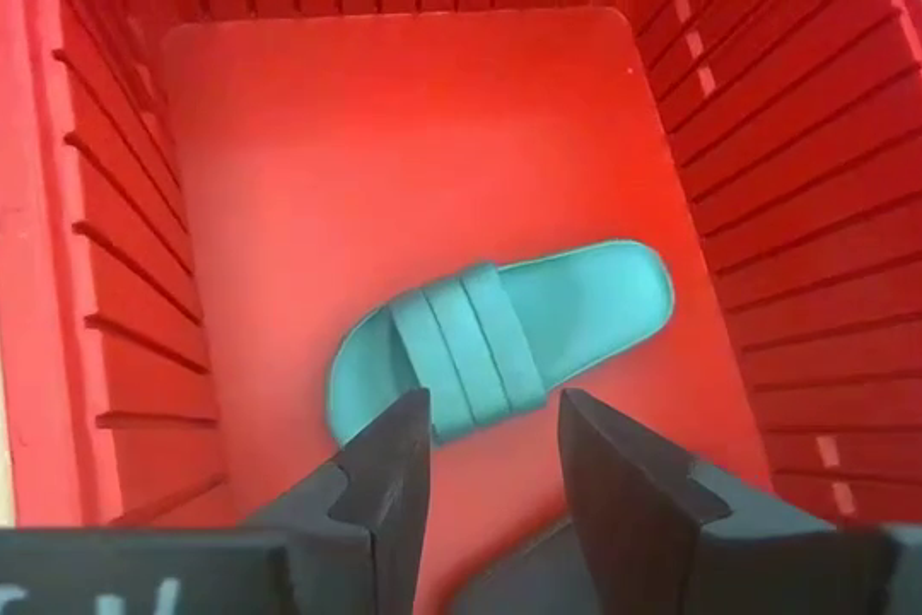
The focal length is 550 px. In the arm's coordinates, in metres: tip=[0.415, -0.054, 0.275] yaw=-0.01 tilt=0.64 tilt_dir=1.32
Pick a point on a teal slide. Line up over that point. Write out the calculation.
Teal slide: pixel (494, 333)
Going straight down, the gripper lands at: (396, 441)
Gap right in the picture: about 0.055 m
Gap up in the picture: about 0.065 m
Picture right, in the arm's axes = (cos(yaw), sin(yaw)) = (cos(-0.01), sin(-0.01)) = (1.000, -0.010)
Picture up, in the arm's axes = (-sin(yaw), cos(yaw)) = (0.010, 1.000)
Move = gap right * picture right + gap up * picture up = 0.055 * (1.000, -0.010) + 0.065 * (0.010, 1.000) = (0.056, 0.064) m
Goal = tip + move = (0.415, -0.054) + (0.056, 0.064) = (0.471, 0.010) m
Distance to move = sqrt(0.056^2 + 0.064^2) = 0.085 m
Lined up before moving (within 0.02 m)? 0.085 >= 0.02, so no
